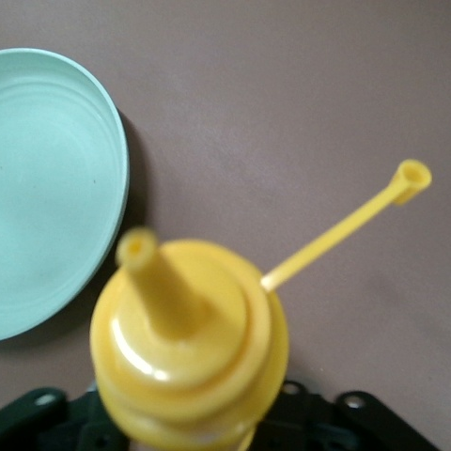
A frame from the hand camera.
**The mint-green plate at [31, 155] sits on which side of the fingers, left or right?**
left

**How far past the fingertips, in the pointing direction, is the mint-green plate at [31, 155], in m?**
0.110 m

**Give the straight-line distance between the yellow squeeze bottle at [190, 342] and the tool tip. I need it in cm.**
8.5 cm

